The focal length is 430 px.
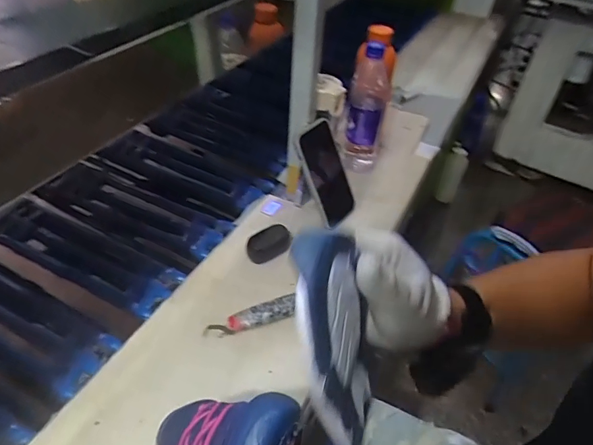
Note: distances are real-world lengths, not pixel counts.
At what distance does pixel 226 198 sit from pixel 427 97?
571 millimetres

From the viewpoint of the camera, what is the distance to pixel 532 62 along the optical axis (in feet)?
5.970

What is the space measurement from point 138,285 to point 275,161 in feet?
1.327

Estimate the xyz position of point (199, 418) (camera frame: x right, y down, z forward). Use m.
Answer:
(-0.074, 0.148, 0.330)

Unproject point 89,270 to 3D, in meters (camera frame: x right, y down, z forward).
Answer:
(-0.334, 0.078, 0.708)

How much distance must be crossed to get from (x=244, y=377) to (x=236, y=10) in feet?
2.155

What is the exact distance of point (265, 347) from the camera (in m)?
0.533

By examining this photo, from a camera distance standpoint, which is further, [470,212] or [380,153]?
[470,212]

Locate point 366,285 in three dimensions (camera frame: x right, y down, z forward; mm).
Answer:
(47, 43, 293)

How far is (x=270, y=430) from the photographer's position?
0.817 ft

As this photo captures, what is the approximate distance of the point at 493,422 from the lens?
1193 millimetres

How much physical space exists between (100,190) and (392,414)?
688 mm

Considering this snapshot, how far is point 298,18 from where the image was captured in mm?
558

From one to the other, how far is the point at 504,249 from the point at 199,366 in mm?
825

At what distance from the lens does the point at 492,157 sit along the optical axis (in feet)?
6.687

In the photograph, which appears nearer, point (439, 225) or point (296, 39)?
point (296, 39)

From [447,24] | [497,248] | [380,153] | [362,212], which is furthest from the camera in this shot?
[447,24]

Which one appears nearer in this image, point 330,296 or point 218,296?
point 330,296

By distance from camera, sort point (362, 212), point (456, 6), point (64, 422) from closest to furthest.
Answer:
point (64, 422)
point (362, 212)
point (456, 6)

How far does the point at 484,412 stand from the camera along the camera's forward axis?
1.204m

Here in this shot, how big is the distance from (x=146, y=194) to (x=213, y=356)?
1.438 ft

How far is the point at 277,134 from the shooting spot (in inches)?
37.01

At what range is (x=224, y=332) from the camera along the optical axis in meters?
0.547
